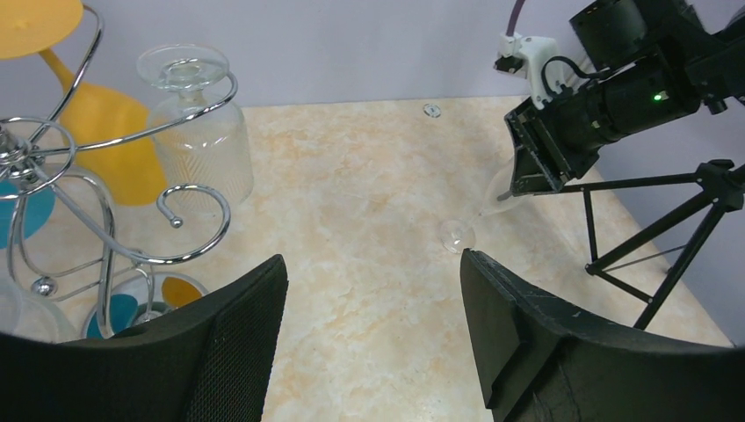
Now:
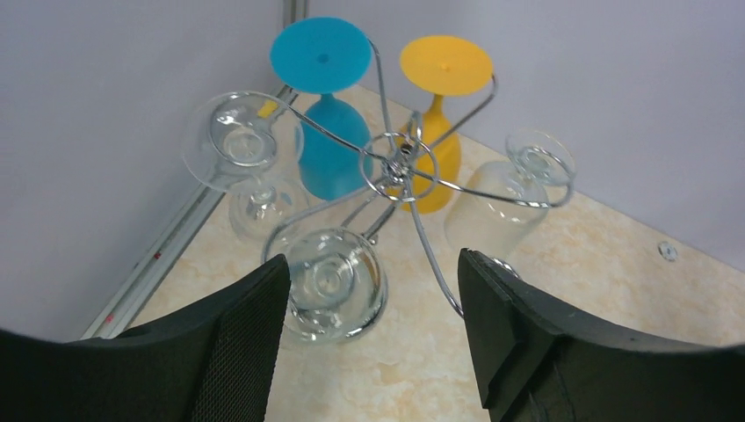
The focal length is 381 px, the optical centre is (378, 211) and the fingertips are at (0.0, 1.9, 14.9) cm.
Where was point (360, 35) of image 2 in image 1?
out of view
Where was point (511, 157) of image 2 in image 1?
[156, 84]
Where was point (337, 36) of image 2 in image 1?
out of view
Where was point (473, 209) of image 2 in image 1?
[167, 155]
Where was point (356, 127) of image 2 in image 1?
out of view
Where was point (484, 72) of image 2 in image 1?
[74, 5]
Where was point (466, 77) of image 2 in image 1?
[57, 21]
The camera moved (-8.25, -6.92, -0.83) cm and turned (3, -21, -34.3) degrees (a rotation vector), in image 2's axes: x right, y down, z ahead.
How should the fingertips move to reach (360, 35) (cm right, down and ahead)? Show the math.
Match in image 1: out of view, so can't triangulate
Depth ≈ 28.6 cm
Right of the camera = (x - centre x) × depth / focal length = (360 - 378) × 28.6 / 381 = -1.4 cm
Down from the camera = (y - centre y) × depth / focal length = (35 - 211) × 28.6 / 381 = -13.2 cm
From the fingertips = (right, down, depth) - fingertips = (-1.4, -13.2, 28.6) - (0.0, 1.9, 14.9) = (-1.4, -15.1, 13.7) cm
Would closing now pinch that exact spot? no
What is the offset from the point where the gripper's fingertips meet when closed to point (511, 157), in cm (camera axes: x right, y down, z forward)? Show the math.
Match in image 1: (156, 84)
Lens distortion: small
Corrected for the turn = (156, 84) rotated by (-3, 21, 34.3) degrees = (400, 62)
Parallax in x = 400 - 511 = -111 px
Pixels from centre = 400 - 378 = 22 px
Depth = (focal length × move right - pixels from centre × move ahead) / parallax = (381 × (-8.25) - 22 × (-0.83)) / (-111) = (-3143.25 - (-18.26)) / (-111) = -3124.99 / (-111) = 28.2 cm
Right of the camera = (x - centre x) × depth / focal length = (511 - 378) × 28.2 / 381 = 9.8 cm
Down from the camera = (y - centre y) × depth / focal length = (157 - 211) × 28.2 / 381 = -4.0 cm
From the fingertips = (right, down, depth) - fingertips = (9.8, -4.0, 28.2) - (0.0, 1.9, 14.9) = (9.8, -5.9, 13.3) cm
Would closing now pinch that exact spot? no
